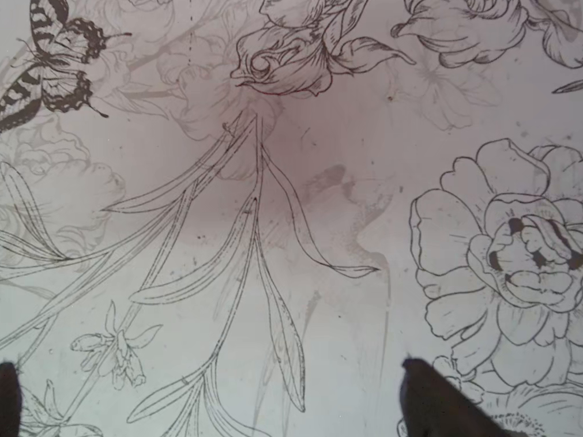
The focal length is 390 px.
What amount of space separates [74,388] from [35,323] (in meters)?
0.036

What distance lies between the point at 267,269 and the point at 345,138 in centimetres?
7.4

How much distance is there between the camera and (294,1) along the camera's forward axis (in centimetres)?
20.4

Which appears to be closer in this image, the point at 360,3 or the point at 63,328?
the point at 63,328

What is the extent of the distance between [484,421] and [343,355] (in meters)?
0.121

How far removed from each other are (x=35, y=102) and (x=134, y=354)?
13.7 cm

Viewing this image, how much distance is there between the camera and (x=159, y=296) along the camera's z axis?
19.4 cm

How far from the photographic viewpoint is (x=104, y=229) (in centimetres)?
19.1

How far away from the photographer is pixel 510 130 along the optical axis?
21.6 centimetres

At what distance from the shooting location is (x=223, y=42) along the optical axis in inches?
7.85

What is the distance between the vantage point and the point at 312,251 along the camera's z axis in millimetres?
203

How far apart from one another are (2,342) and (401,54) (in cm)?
24.9

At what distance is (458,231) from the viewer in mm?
212

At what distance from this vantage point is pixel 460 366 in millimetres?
211

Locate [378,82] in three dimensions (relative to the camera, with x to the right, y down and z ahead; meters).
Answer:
(0.043, -0.066, 0.209)

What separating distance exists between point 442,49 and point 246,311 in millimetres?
160

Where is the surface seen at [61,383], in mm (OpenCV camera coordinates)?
(-115, 78, 187)

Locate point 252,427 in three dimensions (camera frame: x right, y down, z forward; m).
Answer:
(-0.021, 0.091, 0.199)

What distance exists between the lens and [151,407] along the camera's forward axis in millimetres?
193

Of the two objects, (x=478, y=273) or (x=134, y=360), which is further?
(x=478, y=273)
